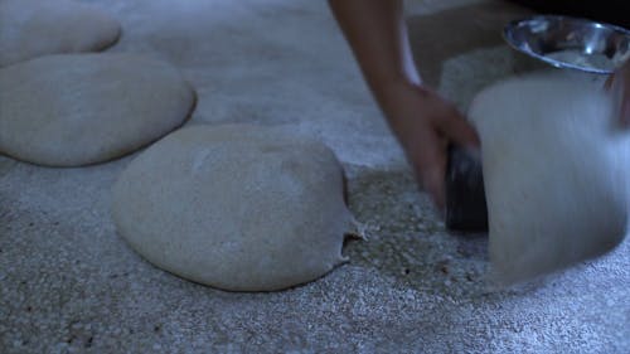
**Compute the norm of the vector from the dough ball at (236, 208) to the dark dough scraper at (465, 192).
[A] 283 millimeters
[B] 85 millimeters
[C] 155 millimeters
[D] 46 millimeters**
A

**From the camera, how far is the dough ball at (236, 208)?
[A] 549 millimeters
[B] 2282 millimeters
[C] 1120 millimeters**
C

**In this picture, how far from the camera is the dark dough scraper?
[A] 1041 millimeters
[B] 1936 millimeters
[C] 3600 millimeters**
A

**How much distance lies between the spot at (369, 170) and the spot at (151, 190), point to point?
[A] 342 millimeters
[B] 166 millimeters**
A

